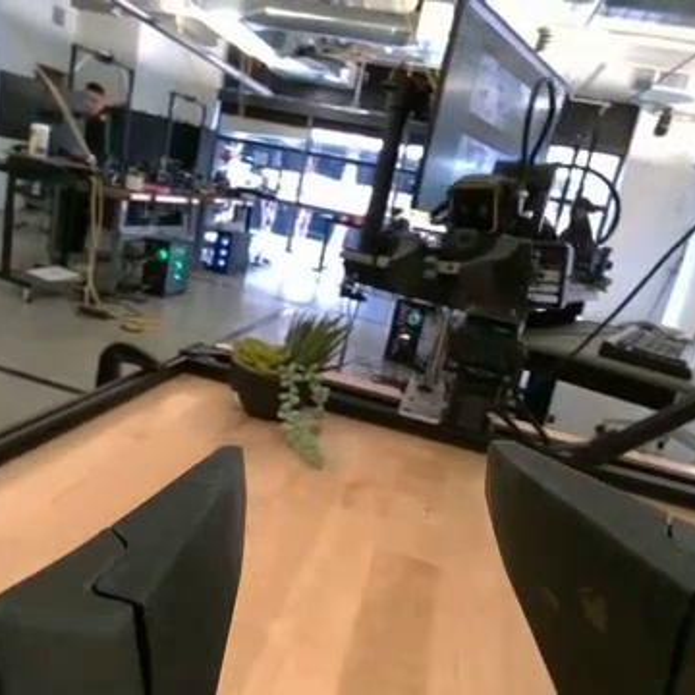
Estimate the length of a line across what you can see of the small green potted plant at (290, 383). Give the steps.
Physical size ≈ 10.8 cm
Edge pixels: (231, 371), (328, 391)
Size in the image = √((328 - 231)² + (391 - 371)²) = 99 px
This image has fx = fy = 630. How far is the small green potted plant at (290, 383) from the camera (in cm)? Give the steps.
Depth = focal length · physical size / size in the image = 630 · 10.8 / 99 = 68.7 cm
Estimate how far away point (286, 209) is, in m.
5.402
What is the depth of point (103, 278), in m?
4.570
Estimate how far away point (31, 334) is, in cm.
351.1
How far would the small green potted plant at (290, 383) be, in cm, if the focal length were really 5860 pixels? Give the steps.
Depth = focal length · physical size / size in the image = 5860 · 10.8 / 99 = 639.3 cm
